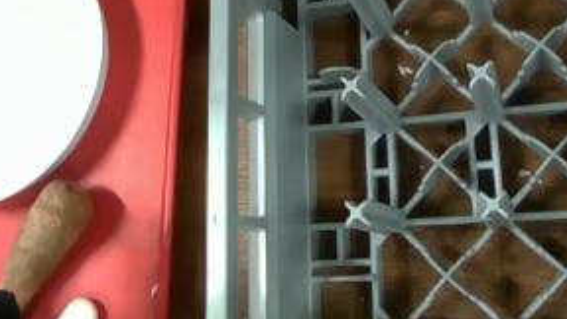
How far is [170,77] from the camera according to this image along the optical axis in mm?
399

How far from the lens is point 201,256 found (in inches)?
14.85

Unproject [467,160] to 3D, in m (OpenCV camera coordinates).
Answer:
(0.094, 0.000, 0.322)

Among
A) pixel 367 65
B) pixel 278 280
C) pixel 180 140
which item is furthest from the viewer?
pixel 180 140

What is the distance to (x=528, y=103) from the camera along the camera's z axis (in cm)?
31.6

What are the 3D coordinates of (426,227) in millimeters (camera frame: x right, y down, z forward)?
(73, 34, 326)

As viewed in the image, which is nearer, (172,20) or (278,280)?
(278,280)

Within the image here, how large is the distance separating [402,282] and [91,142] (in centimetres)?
21.3

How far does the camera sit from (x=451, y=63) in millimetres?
333

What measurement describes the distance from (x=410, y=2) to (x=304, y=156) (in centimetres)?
10.2

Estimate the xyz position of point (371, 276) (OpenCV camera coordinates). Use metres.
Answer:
(0.044, 0.058, 0.324)

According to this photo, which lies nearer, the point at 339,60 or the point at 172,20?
the point at 339,60

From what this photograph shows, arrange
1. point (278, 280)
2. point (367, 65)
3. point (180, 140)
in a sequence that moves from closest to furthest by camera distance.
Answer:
point (278, 280)
point (367, 65)
point (180, 140)

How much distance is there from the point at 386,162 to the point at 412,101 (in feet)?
0.115

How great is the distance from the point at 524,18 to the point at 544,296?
0.141 metres

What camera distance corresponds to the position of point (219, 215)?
0.871 ft

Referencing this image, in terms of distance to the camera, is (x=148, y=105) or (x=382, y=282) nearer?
(x=382, y=282)

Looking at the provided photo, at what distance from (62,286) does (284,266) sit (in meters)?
0.165

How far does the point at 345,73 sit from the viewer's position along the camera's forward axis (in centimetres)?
32.9

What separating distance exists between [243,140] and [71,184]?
5.32 inches

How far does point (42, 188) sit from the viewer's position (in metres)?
0.422

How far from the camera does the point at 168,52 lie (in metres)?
0.403

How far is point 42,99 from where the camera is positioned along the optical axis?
1.411ft
